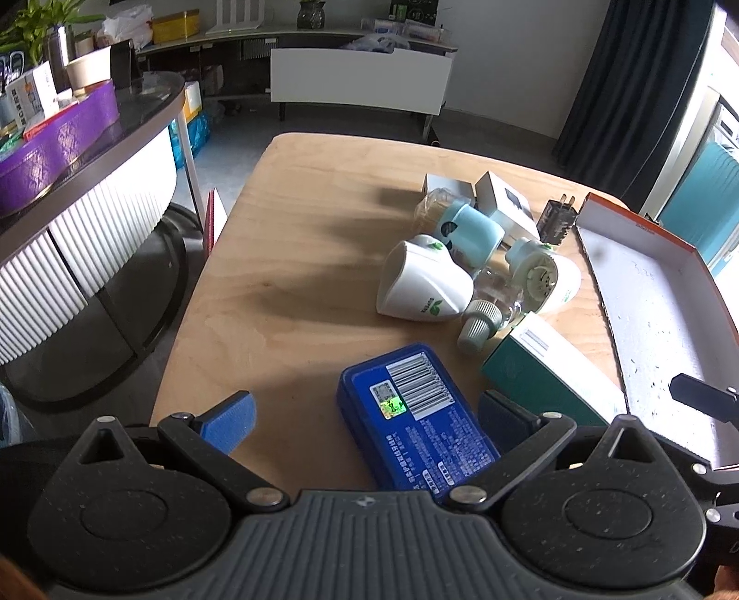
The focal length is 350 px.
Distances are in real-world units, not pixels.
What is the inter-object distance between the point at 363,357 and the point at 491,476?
164 millimetres

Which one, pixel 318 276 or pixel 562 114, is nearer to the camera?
pixel 318 276

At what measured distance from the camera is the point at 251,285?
0.821 ft

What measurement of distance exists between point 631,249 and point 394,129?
47.66 inches

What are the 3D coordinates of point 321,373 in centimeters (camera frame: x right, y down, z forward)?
(-2.9, 3.5, 21.4)

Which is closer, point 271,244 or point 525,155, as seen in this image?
point 271,244

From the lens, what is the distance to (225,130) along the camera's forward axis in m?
1.20

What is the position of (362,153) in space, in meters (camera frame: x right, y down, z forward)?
(-0.007, -0.203, 0.396)

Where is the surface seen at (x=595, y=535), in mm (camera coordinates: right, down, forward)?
(38, 36, 39)

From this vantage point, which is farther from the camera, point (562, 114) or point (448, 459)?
point (562, 114)

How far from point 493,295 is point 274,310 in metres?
0.15

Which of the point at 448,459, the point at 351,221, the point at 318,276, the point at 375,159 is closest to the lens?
the point at 448,459

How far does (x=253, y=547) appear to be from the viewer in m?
0.04

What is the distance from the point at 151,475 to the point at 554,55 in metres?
1.84

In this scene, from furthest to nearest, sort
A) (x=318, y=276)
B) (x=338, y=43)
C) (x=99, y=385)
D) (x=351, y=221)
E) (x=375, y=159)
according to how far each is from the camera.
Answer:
1. (x=338, y=43)
2. (x=99, y=385)
3. (x=375, y=159)
4. (x=351, y=221)
5. (x=318, y=276)

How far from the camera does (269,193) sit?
325mm

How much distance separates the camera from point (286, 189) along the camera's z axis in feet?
1.09

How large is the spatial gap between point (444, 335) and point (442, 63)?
107.4 cm

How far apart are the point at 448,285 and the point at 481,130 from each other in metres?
1.61

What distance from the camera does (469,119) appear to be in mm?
1452

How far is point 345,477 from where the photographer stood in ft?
0.58

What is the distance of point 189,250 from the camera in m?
0.77

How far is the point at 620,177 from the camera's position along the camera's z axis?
1.01 m
